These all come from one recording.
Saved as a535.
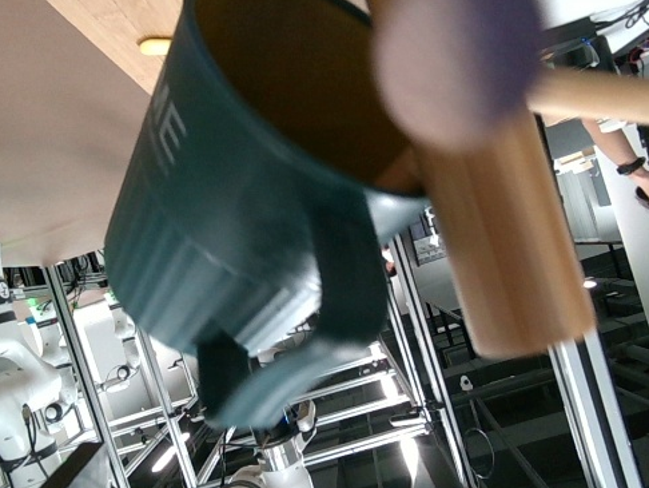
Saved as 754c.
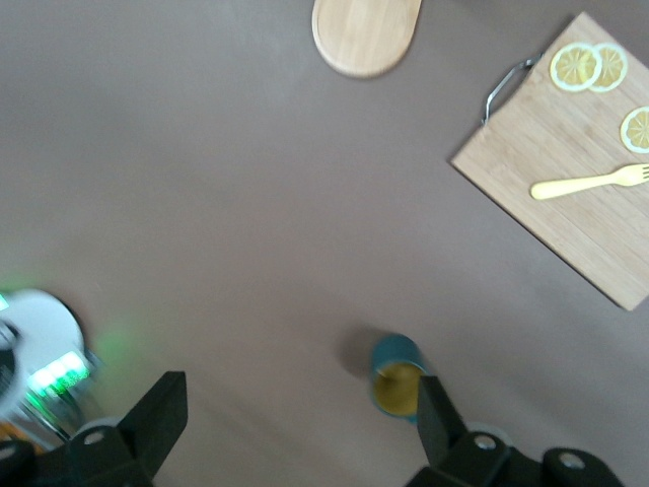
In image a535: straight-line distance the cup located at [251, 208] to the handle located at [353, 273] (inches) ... 1.2
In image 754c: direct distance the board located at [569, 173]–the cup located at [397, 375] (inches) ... 14.5
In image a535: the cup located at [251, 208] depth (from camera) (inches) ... 5.0
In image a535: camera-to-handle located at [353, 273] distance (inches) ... 4.6
